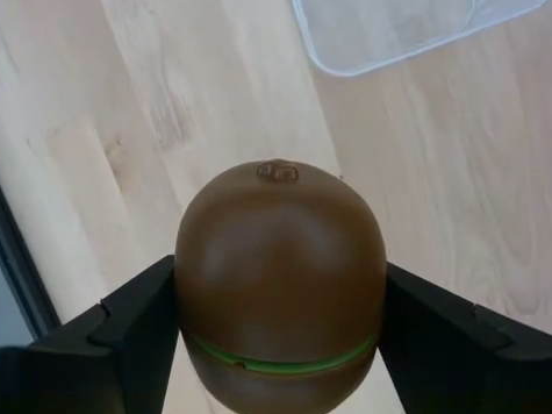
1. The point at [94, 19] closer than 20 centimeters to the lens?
No.
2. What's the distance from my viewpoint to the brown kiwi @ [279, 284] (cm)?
8 centimeters.
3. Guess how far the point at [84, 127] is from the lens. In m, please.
0.32 meters.
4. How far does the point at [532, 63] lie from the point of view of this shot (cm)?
29 centimeters.
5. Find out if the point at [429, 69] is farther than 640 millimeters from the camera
No.
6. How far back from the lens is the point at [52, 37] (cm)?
31 centimeters.
